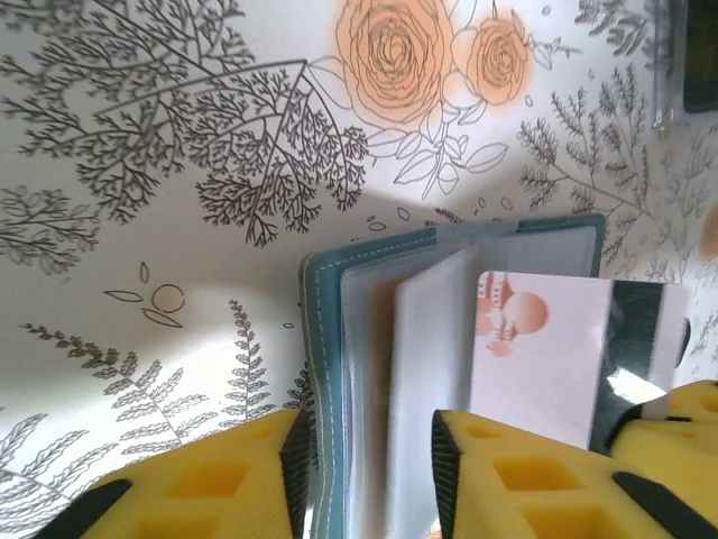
Input: camera to the spot at (439,241) distance pls
[inches] Leave out the unit.
Output: 5.6
Input: camera to the spot at (516,466) distance pls
[inches] Leave out the unit.
Output: 2.7
Input: camera to the spot at (139,489) distance pls
[inches] Leave out the unit.
Output: 2.4
Input: camera to the spot at (185,75) distance pls
[inches] Leave out the unit.
Output: 3.8
Input: camera to the spot at (35,317) distance pls
[inches] Leave out the unit.
Output: 3.6
Input: camera to the spot at (73,332) distance pls
[inches] Leave out the unit.
Output: 3.8
